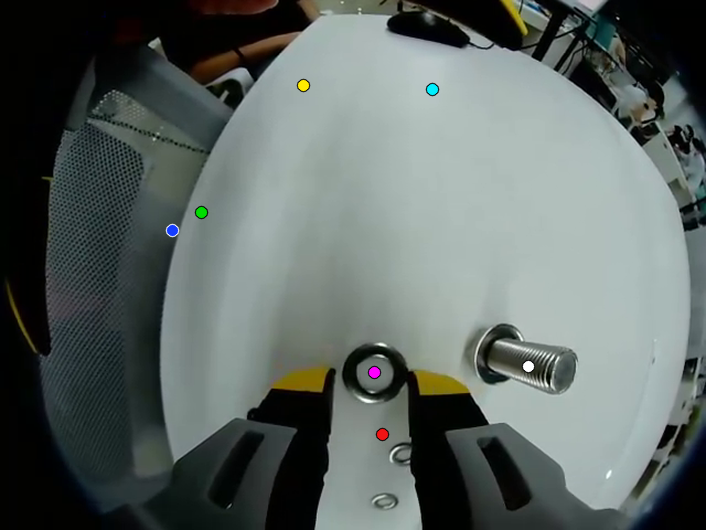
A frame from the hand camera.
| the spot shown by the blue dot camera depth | 7.2in |
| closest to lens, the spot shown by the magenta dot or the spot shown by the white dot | The spot shown by the white dot |
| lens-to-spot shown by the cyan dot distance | 6.2in |
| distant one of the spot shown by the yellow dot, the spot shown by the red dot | The spot shown by the yellow dot |
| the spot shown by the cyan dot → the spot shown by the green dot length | 8.7in |
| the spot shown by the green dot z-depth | 5.6in |
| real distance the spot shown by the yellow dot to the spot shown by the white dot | 10.2in |
